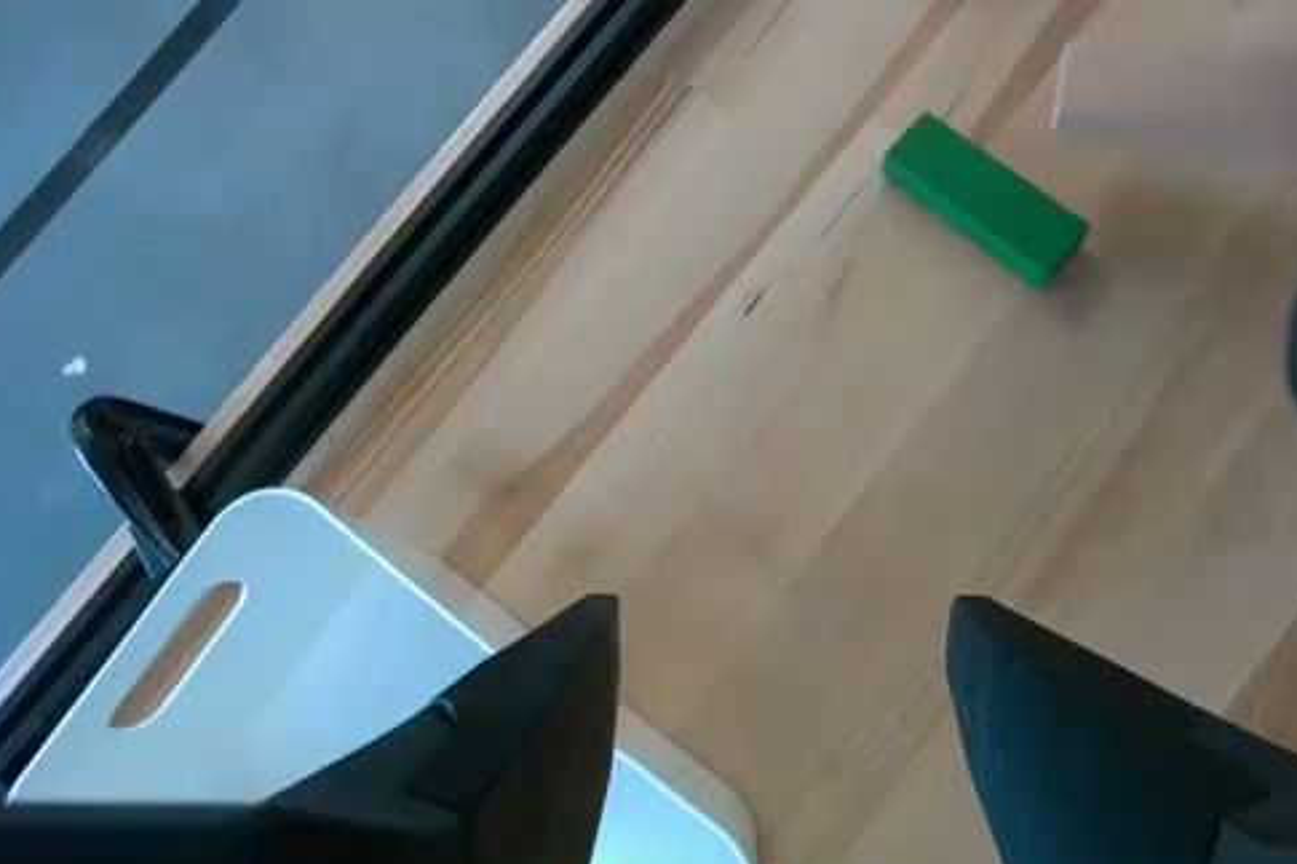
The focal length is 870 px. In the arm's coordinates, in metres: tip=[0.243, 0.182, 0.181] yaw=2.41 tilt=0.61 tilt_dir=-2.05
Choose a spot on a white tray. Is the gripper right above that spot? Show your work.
White tray: pixel (367, 667)
Where the gripper would land: (851, 676)
Gap right in the picture ≈ -0.179 m
Gap up in the picture ≈ 0.005 m
Picture right, in the arm's axes = (cos(yaw), sin(yaw)) = (cos(2.41), sin(2.41)) = (-0.744, 0.668)
Picture up, in the arm's axes = (-sin(yaw), cos(yaw)) = (-0.668, -0.744)
Move = gap right × picture right + gap up × picture up = -0.179 × (-0.744, 0.668) + 0.005 × (-0.668, -0.744) = (0.130, -0.123) m
Goal = tip + move = (0.243, 0.182) + (0.130, -0.123) = (0.373, 0.059) m
Distance to move = √(0.130² + (-0.123)²) = 0.179 m
Lined up (within 0.02 m)? 0.179 ≥ 0.02, so no
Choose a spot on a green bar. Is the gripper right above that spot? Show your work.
Green bar: pixel (988, 199)
Where the gripper would land: (851, 676)
Gap right in the picture ≈ 0.056 m
Gap up in the picture ≈ 0.166 m
Picture right, in the arm's axes = (cos(yaw), sin(yaw)) = (cos(2.41), sin(2.41)) = (-0.744, 0.668)
Picture up, in the arm's axes = (-sin(yaw), cos(yaw)) = (-0.668, -0.744)
Move = gap right × picture right + gap up × picture up = 0.056 × (-0.744, 0.668) + 0.166 × (-0.668, -0.744) = (-0.153, -0.086) m
Goal = tip + move = (0.243, 0.182) + (-0.153, -0.086) = (0.090, 0.096) m
Distance to move = √((-0.153)² + (-0.086)²) = 0.176 m
Lined up (within 0.02 m)? 0.176 ≥ 0.02, so no
